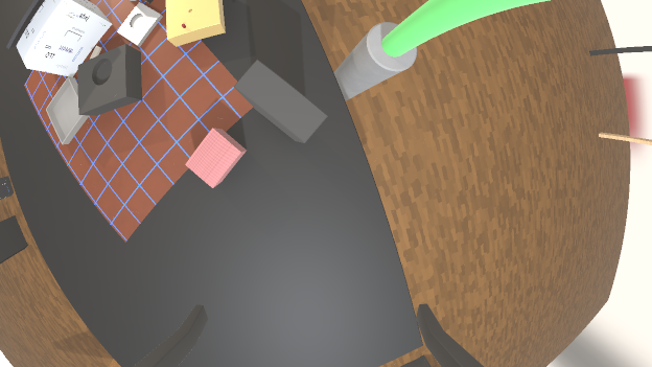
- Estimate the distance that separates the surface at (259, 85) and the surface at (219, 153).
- 16.6 centimeters
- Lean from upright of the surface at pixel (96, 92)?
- 90°
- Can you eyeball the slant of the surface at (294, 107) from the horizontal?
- 0°
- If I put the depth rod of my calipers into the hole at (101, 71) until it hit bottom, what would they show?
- 1.3 centimeters
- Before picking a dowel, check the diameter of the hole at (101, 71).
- 4.4 centimeters
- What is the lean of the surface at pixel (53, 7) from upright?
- 90°
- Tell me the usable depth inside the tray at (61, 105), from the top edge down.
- 1.8 centimeters
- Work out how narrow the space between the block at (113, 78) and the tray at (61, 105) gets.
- 1.2 centimeters
